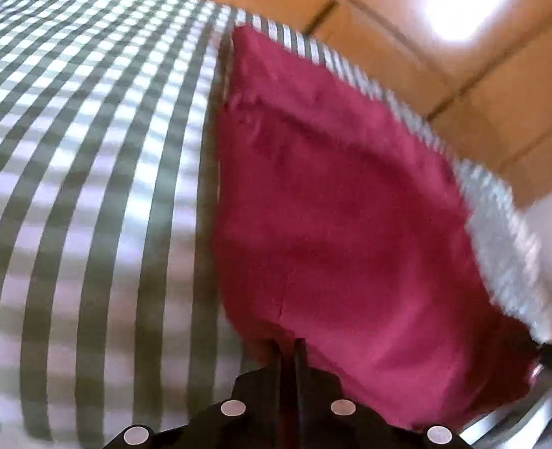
Which one's nearer, the spot at pixel 466,31 or the magenta garment at pixel 337,217?
magenta garment at pixel 337,217
Tell me the distance between the camera and the spot at pixel 33,345. Use inches. Digits only.
3.8
Give the depth of the spot at pixel 89,93 relative to the camera. Use inches. Digits only.
7.7
